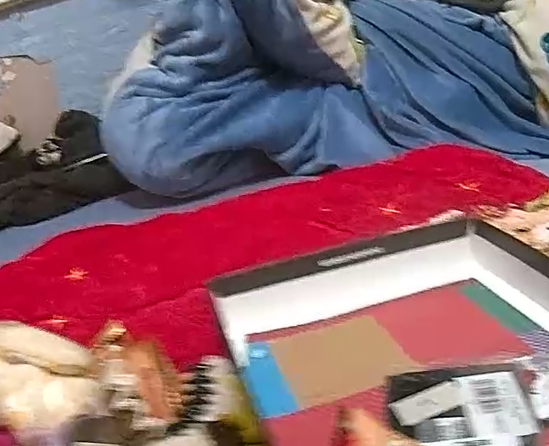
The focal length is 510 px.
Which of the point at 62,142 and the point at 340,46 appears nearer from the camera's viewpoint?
the point at 340,46

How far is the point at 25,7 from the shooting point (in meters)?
1.037

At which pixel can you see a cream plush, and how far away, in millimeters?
[33,376], 227 millimeters

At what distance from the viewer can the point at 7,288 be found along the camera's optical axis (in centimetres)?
49.8

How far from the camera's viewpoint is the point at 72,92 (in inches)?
44.57

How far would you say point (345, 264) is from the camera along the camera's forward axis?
363 mm

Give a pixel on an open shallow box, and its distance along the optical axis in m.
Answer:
(341, 268), 0.362 m

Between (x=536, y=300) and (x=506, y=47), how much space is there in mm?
676

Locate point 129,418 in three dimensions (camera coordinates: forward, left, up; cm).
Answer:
(21.1, 6.7, -8.3)

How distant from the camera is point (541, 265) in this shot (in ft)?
1.023

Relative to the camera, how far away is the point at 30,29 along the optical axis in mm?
1062

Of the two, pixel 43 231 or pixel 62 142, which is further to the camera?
pixel 62 142

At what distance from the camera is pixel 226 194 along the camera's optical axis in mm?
744

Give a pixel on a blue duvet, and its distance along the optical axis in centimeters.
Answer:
[267, 67], 80.3 centimeters

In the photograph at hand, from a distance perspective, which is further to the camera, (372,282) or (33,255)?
(33,255)

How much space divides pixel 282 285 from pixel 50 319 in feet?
0.753

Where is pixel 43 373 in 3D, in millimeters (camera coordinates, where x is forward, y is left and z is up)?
(231, 118, -67)

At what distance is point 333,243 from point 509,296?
0.630 ft

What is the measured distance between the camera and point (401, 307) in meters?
0.332

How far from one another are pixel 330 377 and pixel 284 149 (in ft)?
1.755
